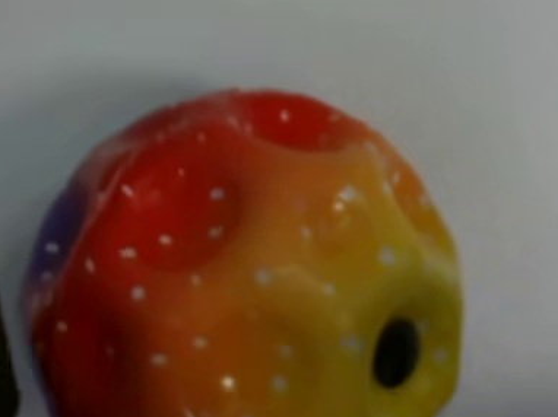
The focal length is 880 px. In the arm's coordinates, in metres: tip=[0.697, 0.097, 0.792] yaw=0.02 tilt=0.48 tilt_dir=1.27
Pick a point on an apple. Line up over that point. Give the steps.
Apple: at (247, 270)
Spot straight below the gripper: (345, 309)
Error right in the picture ≈ -0.015 m
Error up in the picture ≈ 0.009 m
Picture right, in the arm's axes = (cos(yaw), sin(yaw)) = (cos(0.02), sin(0.02)) = (1.000, 0.020)
Picture up, in the arm's axes = (-sin(yaw), cos(yaw)) = (-0.020, 1.000)
Move = error right * picture right + error up * picture up = -0.015 * (1.000, 0.020) + 0.009 * (-0.020, 1.000) = (-0.015, 0.009) m
Target = tip + move = (0.697, 0.097) + (-0.015, 0.009) = (0.682, 0.106) m
Distance to move = sqrt((-0.015)^2 + 0.009^2) = 0.017 m
Lined up already (within 0.02 m)? 0.017 < 0.02, so yes
